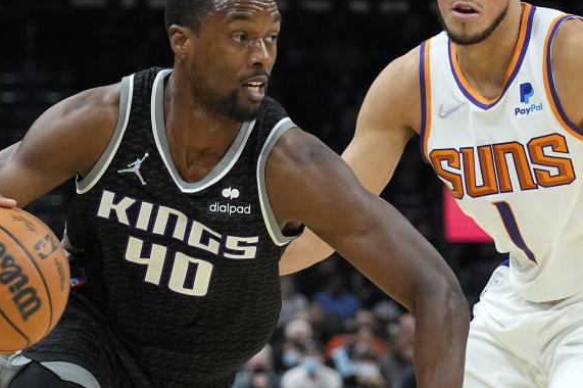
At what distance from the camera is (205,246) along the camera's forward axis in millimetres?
3844

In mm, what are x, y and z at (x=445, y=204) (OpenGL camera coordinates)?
(1865, -130, -16029)

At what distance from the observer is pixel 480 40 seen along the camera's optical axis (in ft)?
14.1

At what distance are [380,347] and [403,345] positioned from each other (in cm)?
62

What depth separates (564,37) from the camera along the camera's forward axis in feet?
14.1

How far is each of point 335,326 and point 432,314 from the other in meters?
10.6

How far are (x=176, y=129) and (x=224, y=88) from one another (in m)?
0.22

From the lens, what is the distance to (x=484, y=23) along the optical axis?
426 centimetres

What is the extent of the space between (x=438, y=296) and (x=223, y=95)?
0.89m

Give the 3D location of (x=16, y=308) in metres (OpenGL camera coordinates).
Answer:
(-0.71, -0.30, -3.45)

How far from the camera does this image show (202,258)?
3866 millimetres

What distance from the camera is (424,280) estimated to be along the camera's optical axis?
134 inches

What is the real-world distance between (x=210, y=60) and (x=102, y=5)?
1777 centimetres

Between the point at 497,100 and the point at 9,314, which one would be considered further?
the point at 497,100

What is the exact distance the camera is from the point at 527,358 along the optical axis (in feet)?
14.2

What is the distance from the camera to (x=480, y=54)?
173 inches

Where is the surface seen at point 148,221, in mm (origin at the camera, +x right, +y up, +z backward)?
(-414, -78, -3860)

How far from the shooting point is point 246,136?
3.88 m

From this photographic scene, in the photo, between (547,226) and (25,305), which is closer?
(25,305)

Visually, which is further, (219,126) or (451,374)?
(219,126)

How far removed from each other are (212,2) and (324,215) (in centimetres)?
68
